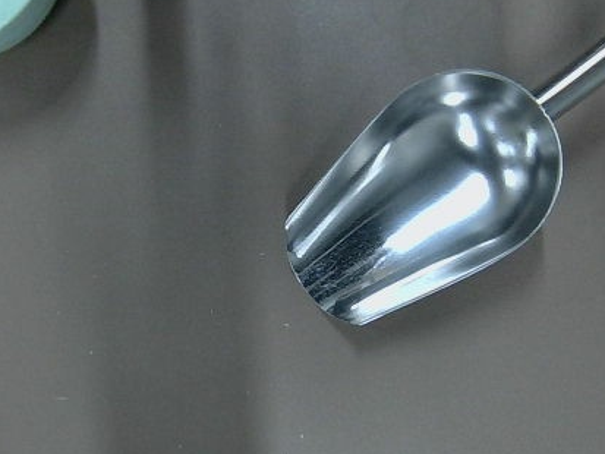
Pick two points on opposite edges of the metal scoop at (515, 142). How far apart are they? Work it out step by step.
Physical size ≈ 7.9 cm
Opposite edges: (468, 71), (554, 200)
Size in the image = √((554 - 468)² + (200 - 71)²) = 155 px
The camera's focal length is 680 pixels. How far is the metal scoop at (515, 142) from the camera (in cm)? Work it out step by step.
Depth = focal length × physical size / size in the image = 680 × 7.9 / 155 = 34.7 cm
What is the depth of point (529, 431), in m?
0.376
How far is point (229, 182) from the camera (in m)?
0.394
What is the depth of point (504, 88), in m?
0.339
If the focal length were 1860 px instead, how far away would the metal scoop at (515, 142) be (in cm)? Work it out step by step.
Depth = focal length × physical size / size in the image = 1860 × 7.9 / 155 = 94.8 cm
